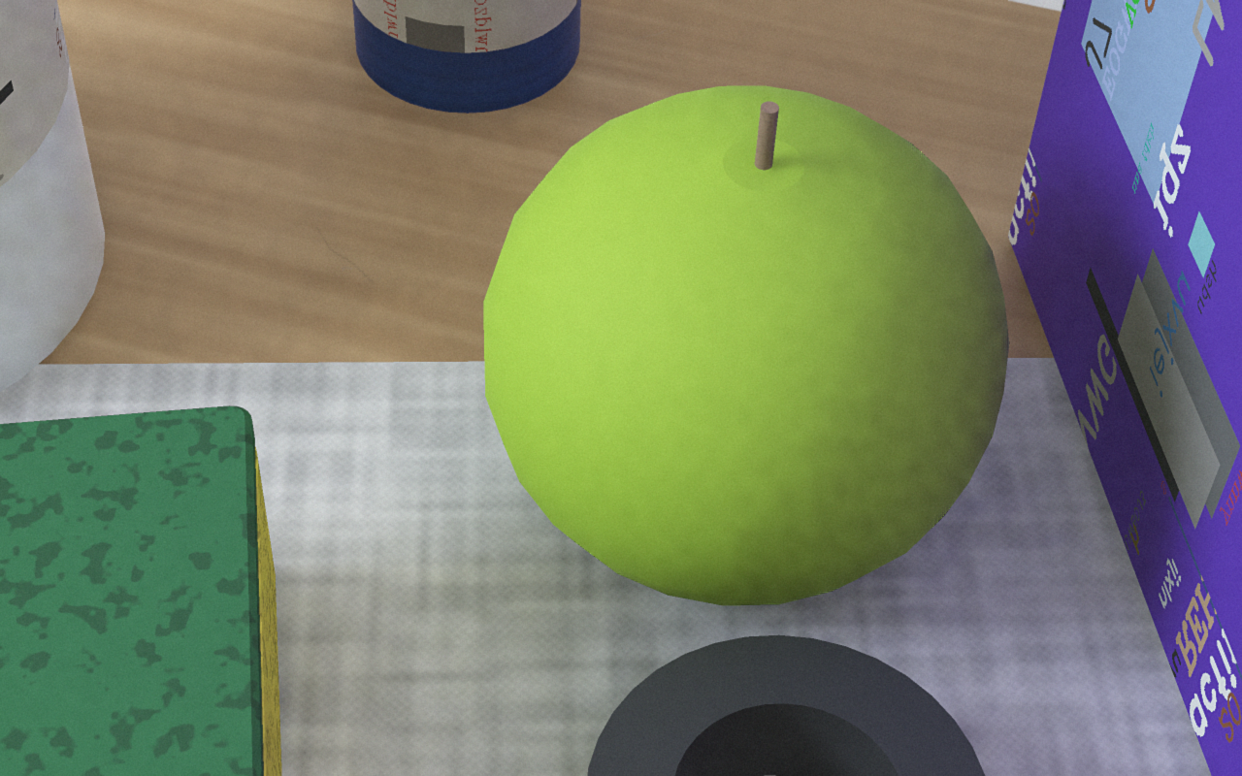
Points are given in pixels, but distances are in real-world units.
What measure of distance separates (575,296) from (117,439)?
6.9 centimetres

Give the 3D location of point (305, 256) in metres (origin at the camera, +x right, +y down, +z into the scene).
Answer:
(-0.057, -0.024, 0.375)

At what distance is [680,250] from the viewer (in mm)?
279

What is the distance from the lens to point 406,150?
1.299 feet

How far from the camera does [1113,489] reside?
33.8 centimetres

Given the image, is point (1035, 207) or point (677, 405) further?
point (1035, 207)

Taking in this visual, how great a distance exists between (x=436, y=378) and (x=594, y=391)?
79 mm

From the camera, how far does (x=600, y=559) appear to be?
0.303 meters

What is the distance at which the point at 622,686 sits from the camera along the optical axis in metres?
0.314

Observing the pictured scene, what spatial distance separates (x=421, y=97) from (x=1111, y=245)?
0.466 feet

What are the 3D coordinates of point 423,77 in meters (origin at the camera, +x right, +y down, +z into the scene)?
(-0.038, -0.060, 0.399)

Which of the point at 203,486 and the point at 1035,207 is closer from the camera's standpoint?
the point at 203,486

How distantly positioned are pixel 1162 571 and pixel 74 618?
0.163 meters

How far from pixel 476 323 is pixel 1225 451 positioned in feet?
0.443

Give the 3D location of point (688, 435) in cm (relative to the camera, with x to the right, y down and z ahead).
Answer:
(0.9, 0.6, 27.7)

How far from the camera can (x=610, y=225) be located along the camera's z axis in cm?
28.5

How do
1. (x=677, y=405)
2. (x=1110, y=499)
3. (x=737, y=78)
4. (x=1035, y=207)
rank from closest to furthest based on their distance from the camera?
(x=677, y=405), (x=1110, y=499), (x=1035, y=207), (x=737, y=78)

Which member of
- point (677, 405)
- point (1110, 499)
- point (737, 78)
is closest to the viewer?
point (677, 405)

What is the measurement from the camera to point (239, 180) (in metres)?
0.389

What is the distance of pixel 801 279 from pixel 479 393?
0.304 feet

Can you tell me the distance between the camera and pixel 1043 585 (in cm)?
33.0

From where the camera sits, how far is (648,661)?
318 mm
